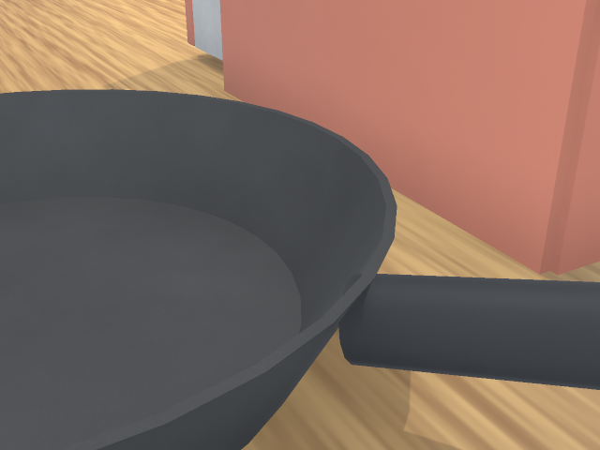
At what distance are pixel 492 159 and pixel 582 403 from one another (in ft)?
0.337

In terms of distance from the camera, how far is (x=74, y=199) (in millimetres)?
302

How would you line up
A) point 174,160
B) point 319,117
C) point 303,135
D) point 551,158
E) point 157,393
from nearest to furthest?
point 157,393, point 551,158, point 303,135, point 174,160, point 319,117

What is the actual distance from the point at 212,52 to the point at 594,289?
443 millimetres

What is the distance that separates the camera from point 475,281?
0.149m

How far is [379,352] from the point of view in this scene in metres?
0.153

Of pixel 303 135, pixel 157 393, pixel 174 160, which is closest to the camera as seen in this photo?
pixel 157 393

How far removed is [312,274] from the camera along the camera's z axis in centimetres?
22.8

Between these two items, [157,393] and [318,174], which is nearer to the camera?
[157,393]

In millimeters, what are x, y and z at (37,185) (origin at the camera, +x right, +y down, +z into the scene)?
(-115, -17, 303)

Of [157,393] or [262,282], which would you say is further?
[262,282]

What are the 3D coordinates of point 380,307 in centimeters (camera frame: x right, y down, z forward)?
(1.8, 1.8, 15.2)

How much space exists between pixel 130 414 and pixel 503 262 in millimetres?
148

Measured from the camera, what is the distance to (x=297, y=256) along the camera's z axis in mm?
244

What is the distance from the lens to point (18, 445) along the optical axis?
16.8 centimetres

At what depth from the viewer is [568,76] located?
0.221 metres

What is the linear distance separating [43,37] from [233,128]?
0.451 m

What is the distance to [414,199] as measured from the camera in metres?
0.309

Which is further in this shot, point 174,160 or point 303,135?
point 174,160

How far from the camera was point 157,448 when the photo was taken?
122 mm

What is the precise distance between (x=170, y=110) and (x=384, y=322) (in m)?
0.183

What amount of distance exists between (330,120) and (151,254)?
0.142 meters

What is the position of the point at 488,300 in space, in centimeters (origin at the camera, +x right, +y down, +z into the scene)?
(3.9, 1.6, 14.3)
